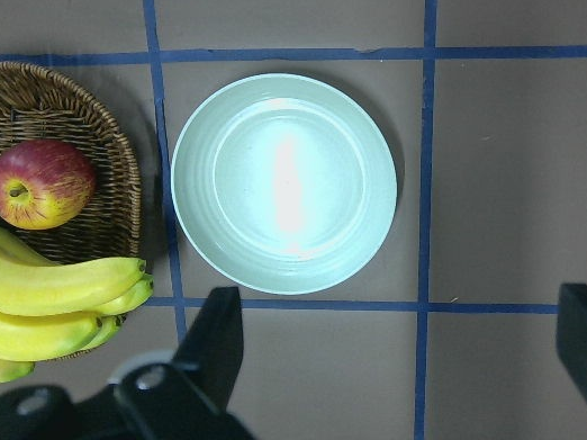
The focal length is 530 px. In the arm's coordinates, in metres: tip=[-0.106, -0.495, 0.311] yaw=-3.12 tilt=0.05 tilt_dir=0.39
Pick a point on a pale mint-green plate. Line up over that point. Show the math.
Pale mint-green plate: at (285, 180)
Going straight down, the gripper lands at: (397, 133)
Error right in the picture ~ -0.100 m
Error up in the picture ~ -0.040 m
Picture right, in the arm's axes = (cos(yaw), sin(yaw)) = (cos(-3.12), sin(-3.12)) = (-1.000, -0.022)
Picture up, in the arm's axes = (-sin(yaw), cos(yaw)) = (0.022, -1.000)
Move = error right * picture right + error up * picture up = -0.100 * (-1.000, -0.022) + (-0.040) * (0.022, -1.000) = (0.099, 0.042) m
Target = tip + move = (-0.106, -0.495) + (0.099, 0.042) = (-0.007, -0.453) m
Distance to move = sqrt(0.099**2 + 0.042**2) = 0.108 m
Lined up already (within 0.02 m)? 0.108 >= 0.02, so no
